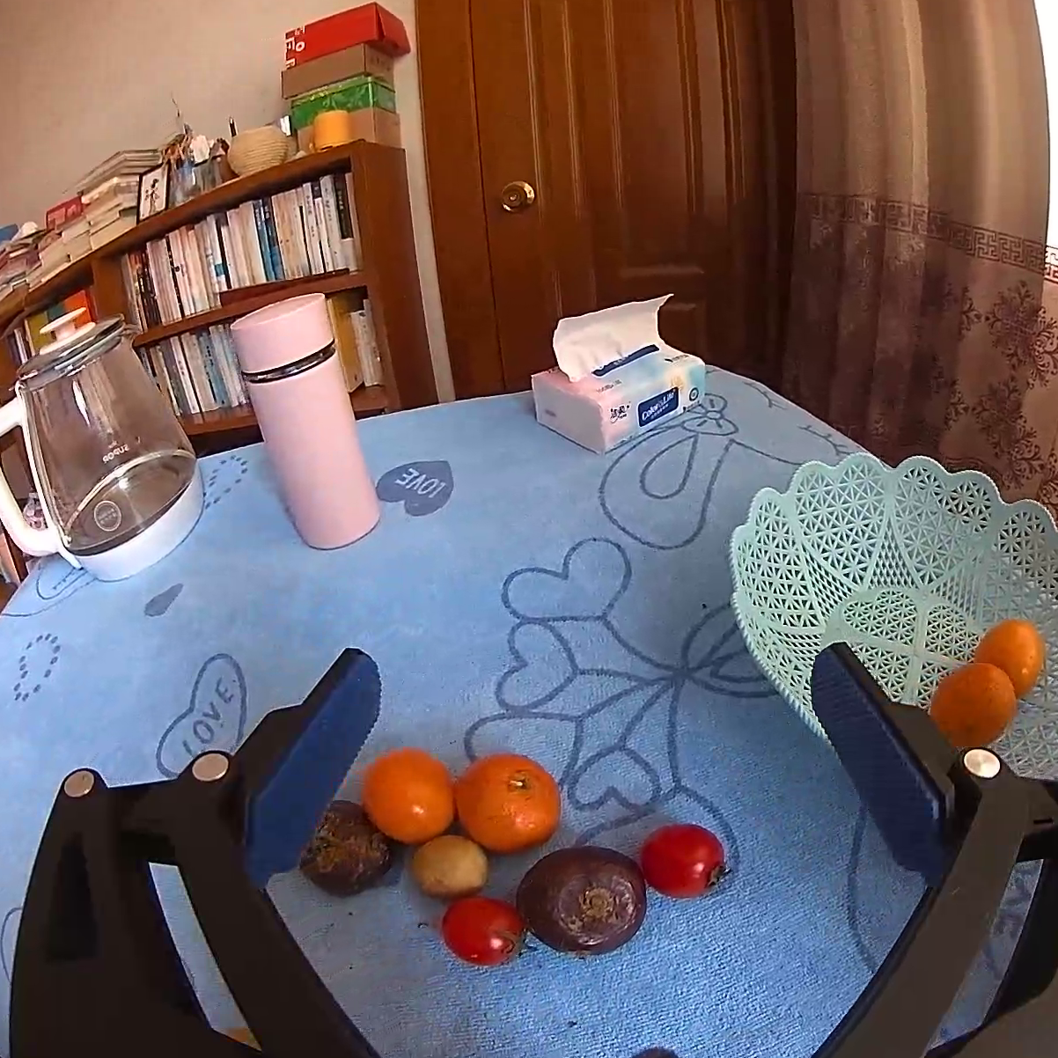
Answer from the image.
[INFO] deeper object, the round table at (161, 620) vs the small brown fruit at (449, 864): the round table
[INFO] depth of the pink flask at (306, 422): 11.6 inches
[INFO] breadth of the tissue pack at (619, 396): 5.1 inches
